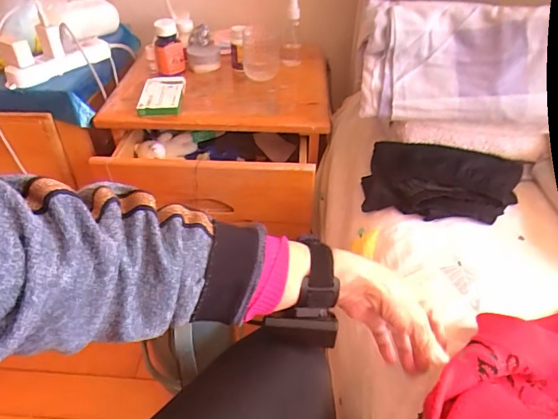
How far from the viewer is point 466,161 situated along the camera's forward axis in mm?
684

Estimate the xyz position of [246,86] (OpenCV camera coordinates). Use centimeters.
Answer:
(-6.2, -23.8, 86.1)

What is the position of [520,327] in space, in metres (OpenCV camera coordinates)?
(0.243, 0.118, 0.446)

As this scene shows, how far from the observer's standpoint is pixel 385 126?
30.34 inches

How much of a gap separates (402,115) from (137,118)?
437 mm

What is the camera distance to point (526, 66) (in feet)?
1.995

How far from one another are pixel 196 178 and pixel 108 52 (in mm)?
388

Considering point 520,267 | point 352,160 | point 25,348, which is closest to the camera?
point 25,348

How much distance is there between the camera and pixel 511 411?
39.0 cm

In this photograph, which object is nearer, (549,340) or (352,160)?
(549,340)

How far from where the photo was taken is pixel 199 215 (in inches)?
13.38

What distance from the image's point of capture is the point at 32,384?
88.1 cm

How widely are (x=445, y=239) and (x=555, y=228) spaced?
0.596 feet

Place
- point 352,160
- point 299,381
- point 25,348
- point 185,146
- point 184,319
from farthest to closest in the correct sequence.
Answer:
point 185,146 → point 352,160 → point 299,381 → point 184,319 → point 25,348

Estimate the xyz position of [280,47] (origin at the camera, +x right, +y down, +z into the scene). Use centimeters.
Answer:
(0.4, -31.3, 85.7)

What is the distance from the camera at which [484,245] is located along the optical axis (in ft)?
2.009

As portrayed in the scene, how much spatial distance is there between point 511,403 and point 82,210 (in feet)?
1.294

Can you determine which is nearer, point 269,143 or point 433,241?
point 433,241

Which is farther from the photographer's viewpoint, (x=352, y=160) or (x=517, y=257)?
(x=352, y=160)

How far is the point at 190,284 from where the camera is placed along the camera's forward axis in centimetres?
31.9

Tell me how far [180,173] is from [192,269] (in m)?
0.424

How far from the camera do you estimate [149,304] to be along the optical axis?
1.043 feet

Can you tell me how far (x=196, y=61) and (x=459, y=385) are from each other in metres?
0.743
